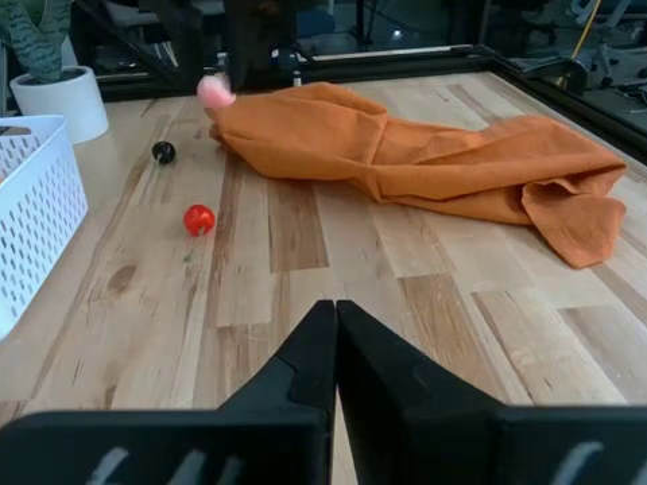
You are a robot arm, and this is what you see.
**Question:** Depth of the dark berry at 163,152 from the viewer? Give it in cm. Number only.
**Answer:** 46

**Question:** How much is the distance from the point at 26,315 to the dark berry at 163,152? Give it in cm. Number only.
**Answer:** 23

**Question:** the point at 630,252 further than 20 cm from cam
Return a boolean.
**Answer:** True

**Question:** What's the range from the camera to the point at 494,317? Give it in cm. Number only.
**Answer:** 28

**Question:** Compute the depth of the point at 527,326 in camera coordinates. Give it in cm. Number only.
**Answer:** 28

**Question:** Please report the distance between the lens and the point at 417,345. Give it in cm. Number only.
**Answer:** 26

**Question:** Which lies at a shorter distance from the camera: the point at 527,394 or the point at 26,315?
**Answer:** point at 527,394

